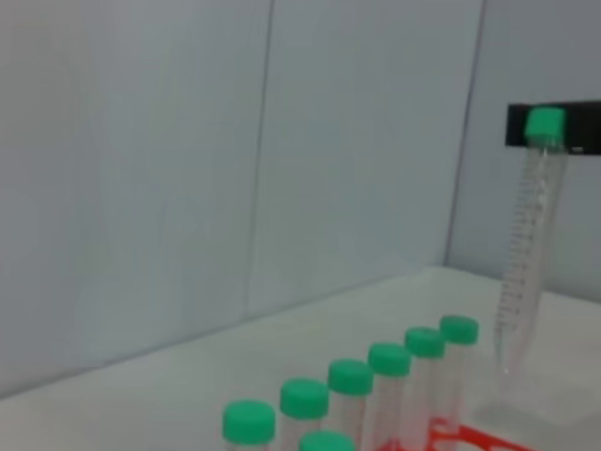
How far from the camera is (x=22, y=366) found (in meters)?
0.603

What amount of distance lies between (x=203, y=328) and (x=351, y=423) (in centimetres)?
36.7

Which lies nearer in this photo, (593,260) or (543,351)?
(543,351)

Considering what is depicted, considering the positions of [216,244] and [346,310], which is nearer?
[216,244]

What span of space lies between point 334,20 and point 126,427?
42.2cm

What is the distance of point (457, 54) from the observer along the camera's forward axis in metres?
0.986

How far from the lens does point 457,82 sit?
3.279ft

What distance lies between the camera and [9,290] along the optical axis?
1.909 ft

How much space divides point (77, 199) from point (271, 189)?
0.713 ft

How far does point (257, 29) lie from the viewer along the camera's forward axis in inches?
28.35

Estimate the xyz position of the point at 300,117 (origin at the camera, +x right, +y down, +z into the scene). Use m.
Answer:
(0.000, -0.097, 0.791)

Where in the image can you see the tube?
[528, 251]

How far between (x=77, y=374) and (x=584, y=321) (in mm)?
528

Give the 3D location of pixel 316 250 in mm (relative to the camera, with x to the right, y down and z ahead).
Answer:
(16, 25, 860)

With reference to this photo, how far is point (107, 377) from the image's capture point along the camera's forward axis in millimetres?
641

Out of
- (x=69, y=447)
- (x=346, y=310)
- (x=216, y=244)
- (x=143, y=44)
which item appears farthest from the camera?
(x=346, y=310)

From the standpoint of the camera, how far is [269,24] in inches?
28.75

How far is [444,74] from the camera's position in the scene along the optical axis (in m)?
0.974
